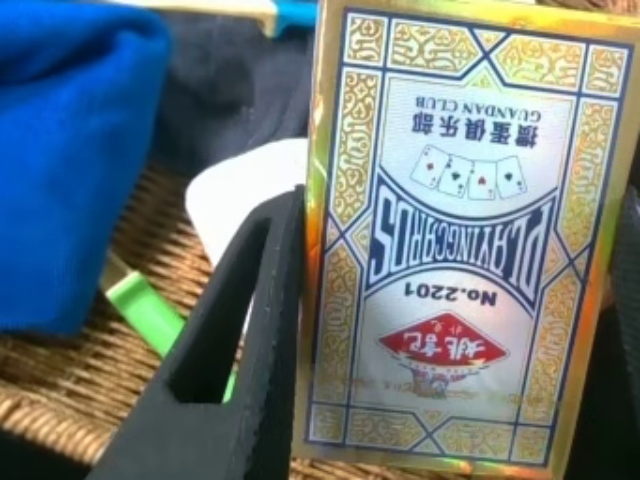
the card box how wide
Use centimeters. About 6.3 centimetres.
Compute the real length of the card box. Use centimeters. About 10.0 centimetres.
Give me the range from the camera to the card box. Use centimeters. About 12.3 centimetres.
